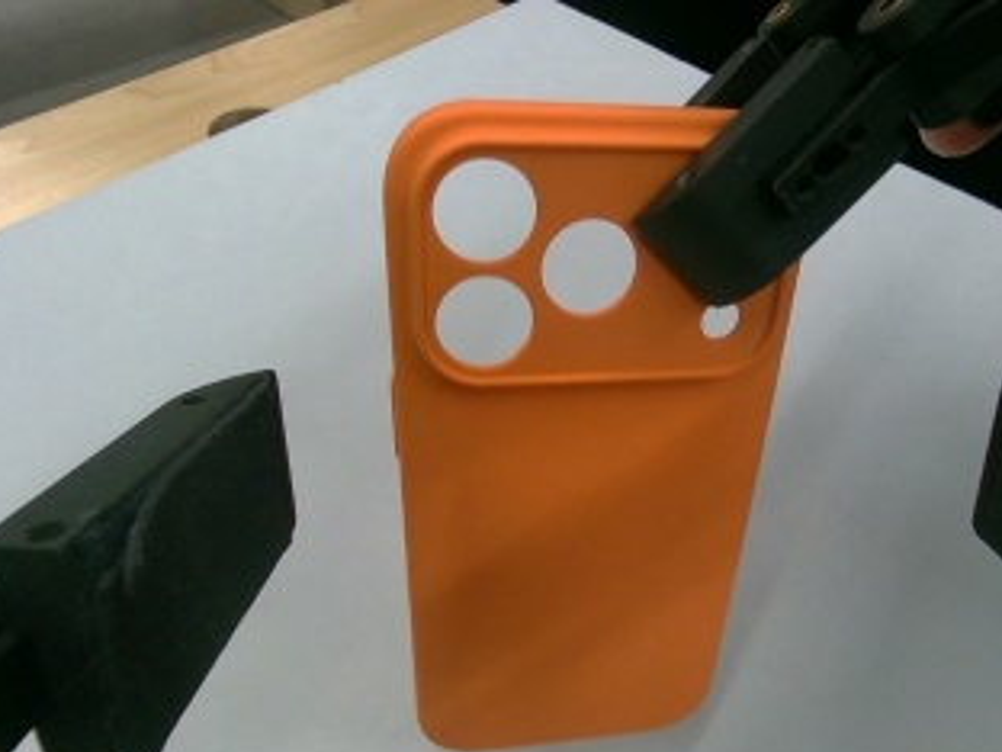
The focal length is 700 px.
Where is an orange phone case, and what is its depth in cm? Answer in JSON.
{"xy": [579, 445], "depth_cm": 13.3}
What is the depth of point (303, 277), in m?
0.310
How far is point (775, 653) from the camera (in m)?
0.231
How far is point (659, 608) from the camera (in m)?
0.157
